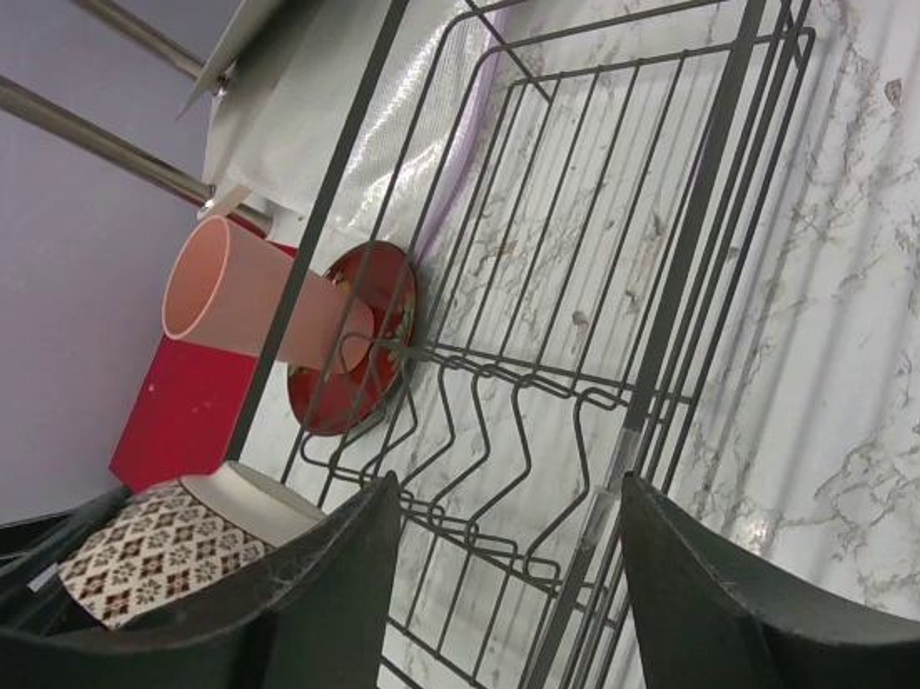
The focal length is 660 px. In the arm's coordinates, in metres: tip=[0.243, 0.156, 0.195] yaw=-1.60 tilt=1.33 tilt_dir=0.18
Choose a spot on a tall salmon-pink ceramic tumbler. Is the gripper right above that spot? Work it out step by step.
Tall salmon-pink ceramic tumbler: pixel (229, 276)
Spot straight below the gripper: (777, 573)
Error right in the picture ≈ -0.261 m
Error up in the picture ≈ 0.188 m
Picture right, in the arm's axes = (cos(yaw), sin(yaw)) = (cos(-1.60), sin(-1.60)) = (-0.029, -1.000)
Picture up, in the arm's axes = (-sin(yaw), cos(yaw)) = (1.000, -0.029)
Move = error right · picture right + error up · picture up = -0.261 · (-0.029, -1.000) + 0.188 · (1.000, -0.029) = (0.196, 0.256) m
Goal = tip + move = (0.243, 0.156) + (0.196, 0.256) = (0.439, 0.412) m
Length of the move = √(0.196² + 0.256²) = 0.322 m
Lined up (within 0.02 m)? 0.322 ≥ 0.02, so no
